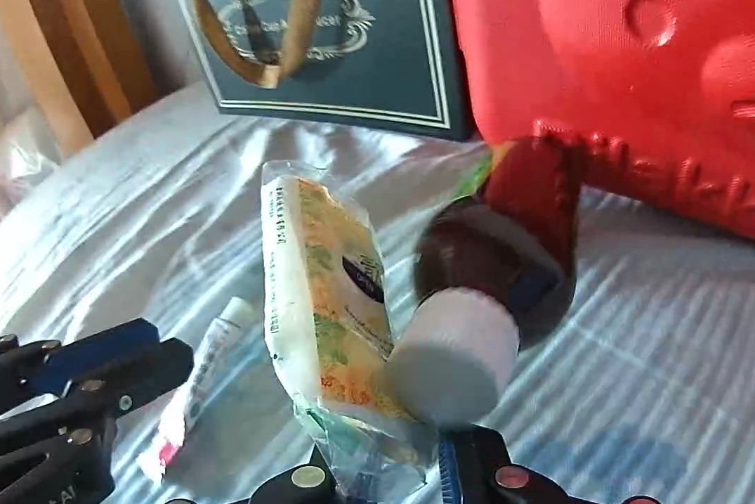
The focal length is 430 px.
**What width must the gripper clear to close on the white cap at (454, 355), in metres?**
0.027m

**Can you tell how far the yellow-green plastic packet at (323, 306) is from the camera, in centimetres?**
9.9cm

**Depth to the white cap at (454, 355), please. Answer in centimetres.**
9.3cm

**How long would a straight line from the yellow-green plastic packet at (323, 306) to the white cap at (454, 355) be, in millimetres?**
32mm

